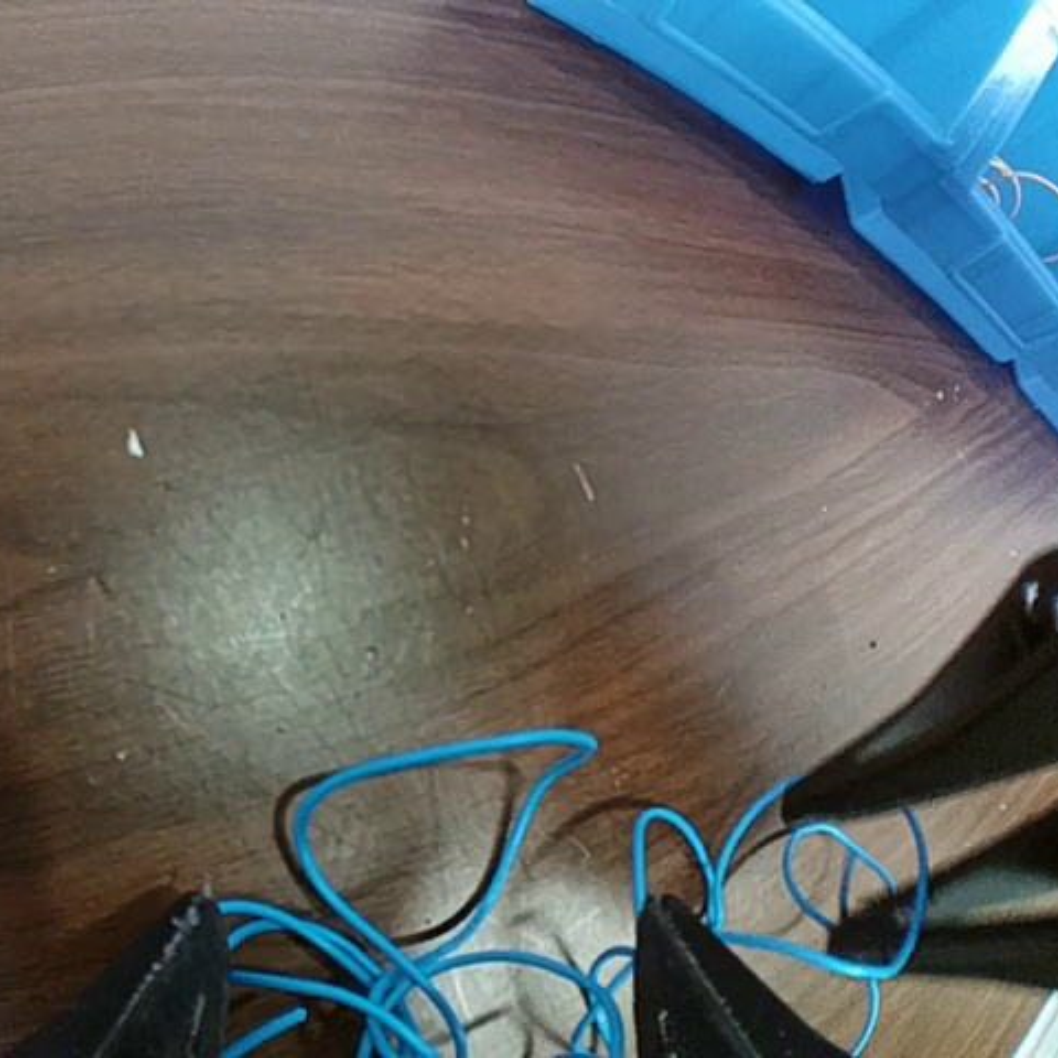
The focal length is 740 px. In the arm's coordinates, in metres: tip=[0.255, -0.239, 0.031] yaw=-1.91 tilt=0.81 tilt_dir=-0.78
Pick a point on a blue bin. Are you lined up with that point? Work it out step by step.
Blue bin: pixel (895, 98)
Going straight down, the gripper lands at: (373, 906)
Gap right in the picture ≈ 0.137 m
Gap up in the picture ≈ 0.205 m
Picture right, in the arm's axes = (cos(yaw), sin(yaw)) = (cos(-1.91), sin(-1.91)) = (-0.333, -0.943)
Picture up, in the arm's axes = (-sin(yaw), cos(yaw)) = (0.943, -0.333)
Move = gap right * picture right + gap up * picture up = 0.137 * (-0.333, -0.943) + 0.205 * (0.943, -0.333) = (0.148, -0.197) m
Target = tip + move = (0.255, -0.239) + (0.148, -0.197) = (0.403, -0.436) m
Length of the move = sqrt(0.148^2 + (-0.197)^2) = 0.246 m
Lined up (within 0.02 m)? 0.246 >= 0.02, so no
